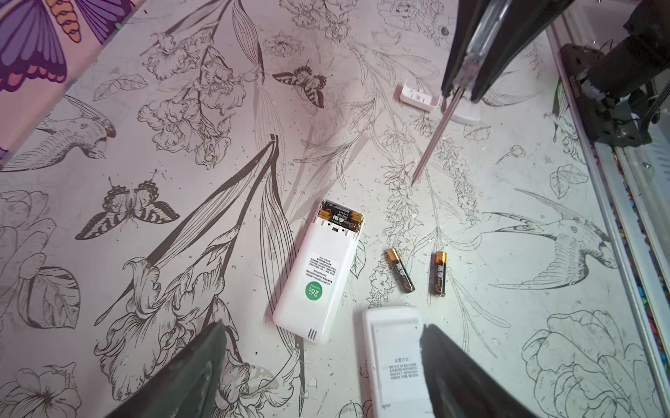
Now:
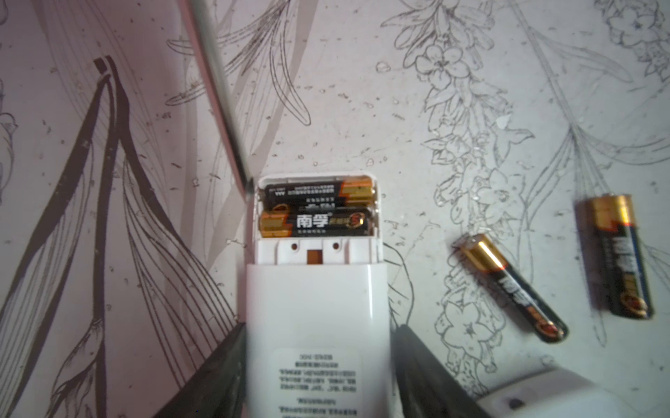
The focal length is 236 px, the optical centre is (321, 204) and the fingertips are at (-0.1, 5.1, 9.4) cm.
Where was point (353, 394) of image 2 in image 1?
[332, 276]
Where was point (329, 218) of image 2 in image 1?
[344, 220]
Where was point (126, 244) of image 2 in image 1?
[260, 202]
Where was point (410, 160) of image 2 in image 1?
[377, 216]
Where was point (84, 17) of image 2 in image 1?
[272, 118]
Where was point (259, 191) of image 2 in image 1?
[321, 202]
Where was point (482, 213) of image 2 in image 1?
[398, 244]
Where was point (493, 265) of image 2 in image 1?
[395, 258]
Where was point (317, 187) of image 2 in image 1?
[343, 209]
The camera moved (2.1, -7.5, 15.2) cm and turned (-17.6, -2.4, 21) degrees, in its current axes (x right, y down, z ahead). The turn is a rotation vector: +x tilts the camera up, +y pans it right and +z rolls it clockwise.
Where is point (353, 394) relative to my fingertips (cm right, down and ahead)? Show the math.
In image 1: (332, 276)
Lens distortion: small
With the camera's turn undone = (332, 276) rotated by (17.6, 2.4, -21) degrees = (352, 193)
Disparity in y = 193 − 394 = -201 px
Pixels from centre = 193 − 204 = -11 px
Depth = (focal length × move down − pixels from centre × move ahead) ÷ disparity = (236 × (-7.5) − (-11) × 15.2) ÷ (-201) = (-1770 − (-167.2)) ÷ (-201) = -1602.8 ÷ (-201) = 8.0 cm
Right of the camera ≈ 1.1 cm
Down from the camera ≈ 6.0 cm
From the fingertips = (right, down, depth) − fingertips = (1.1, 6.0, 8.0) − (-0.1, 5.1, 9.4) = (1.2, 0.9, -1.4) cm
Is that point where the fingertips would close? yes
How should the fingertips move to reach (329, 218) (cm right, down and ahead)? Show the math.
In image 1: (344, 220)
Lens distortion: small
With the camera's turn undone = (344, 220) rotated by (17.6, 2.4, -21) degrees = (346, 136)
Disparity in y = 136 − 218 = -82 px
Pixels from centre = 136 − 204 = -68 px
Depth = (focal length × move down − pixels from centre × move ahead) ÷ disparity = (236 × (-7.5) − (-68) × 15.2) ÷ (-82) = (-1770 − (-1033.6)) ÷ (-82) = -736.4 ÷ (-82) = 9.0 cm
Right of the camera = (x − centre x) × depth ÷ focal length = (329 − 321) × 9.0 ÷ 236 = 0.3 cm
Down from the camera = (y − centre y) × depth ÷ focal length = (218 − 204) × 9.0 ÷ 236 = 0.5 cm
From the fingertips = (right, down, depth) − fingertips = (0.3, 0.5, 9.0) − (-0.1, 5.1, 9.4) = (0.4, -4.6, -0.4) cm
Is that point where the fingertips would close? no
